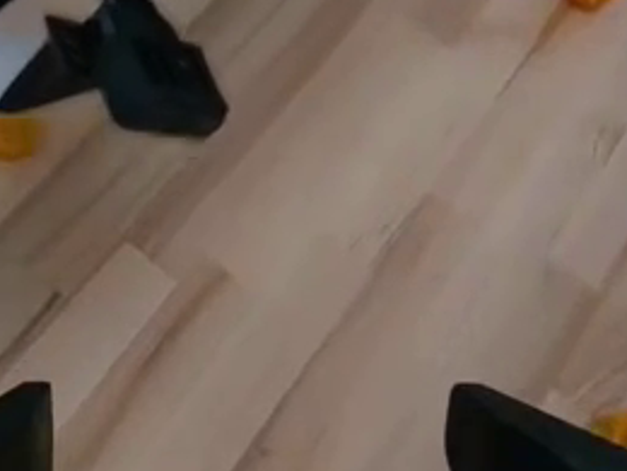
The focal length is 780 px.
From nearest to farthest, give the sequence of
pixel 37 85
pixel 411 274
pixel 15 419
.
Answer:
pixel 15 419 < pixel 37 85 < pixel 411 274

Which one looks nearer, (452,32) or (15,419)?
(15,419)

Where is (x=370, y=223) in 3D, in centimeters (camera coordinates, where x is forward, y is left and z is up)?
(52.8, -3.5, 0.7)

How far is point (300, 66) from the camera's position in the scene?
55.0 centimetres

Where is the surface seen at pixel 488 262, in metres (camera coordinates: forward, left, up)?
(0.549, -0.115, -0.019)

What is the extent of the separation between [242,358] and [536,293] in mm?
211

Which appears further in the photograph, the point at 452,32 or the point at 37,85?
the point at 452,32

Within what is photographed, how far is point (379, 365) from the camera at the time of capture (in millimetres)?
499

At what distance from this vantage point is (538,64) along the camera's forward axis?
0.617m

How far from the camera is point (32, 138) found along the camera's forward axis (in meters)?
0.409

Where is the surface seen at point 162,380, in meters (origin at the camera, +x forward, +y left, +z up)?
(0.450, 0.089, -0.085)

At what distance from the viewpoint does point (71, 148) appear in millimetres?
432

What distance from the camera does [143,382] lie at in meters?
0.446

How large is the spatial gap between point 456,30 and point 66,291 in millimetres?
344

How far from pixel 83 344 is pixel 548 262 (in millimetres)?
320

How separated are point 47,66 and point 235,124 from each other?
0.209m

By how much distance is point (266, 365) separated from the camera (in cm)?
47.4

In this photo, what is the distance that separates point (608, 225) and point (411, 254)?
0.156 metres

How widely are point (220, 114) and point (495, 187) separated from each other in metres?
0.304

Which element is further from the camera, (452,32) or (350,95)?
(452,32)

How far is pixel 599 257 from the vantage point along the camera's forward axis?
0.578m

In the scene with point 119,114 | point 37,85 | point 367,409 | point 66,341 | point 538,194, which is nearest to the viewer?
point 119,114

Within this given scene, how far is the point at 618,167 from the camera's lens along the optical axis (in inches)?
24.00
